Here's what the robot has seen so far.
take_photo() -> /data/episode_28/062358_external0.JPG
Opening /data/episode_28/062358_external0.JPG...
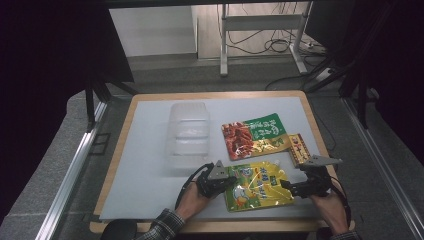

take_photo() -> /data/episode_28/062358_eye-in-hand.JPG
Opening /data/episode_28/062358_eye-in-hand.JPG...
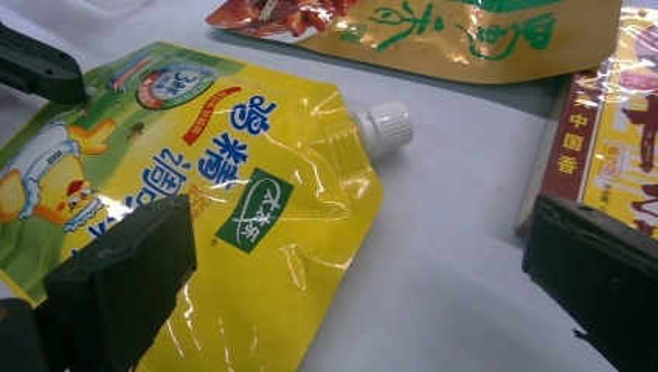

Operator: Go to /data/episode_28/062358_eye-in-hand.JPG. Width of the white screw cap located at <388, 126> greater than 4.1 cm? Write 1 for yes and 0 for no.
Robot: 0
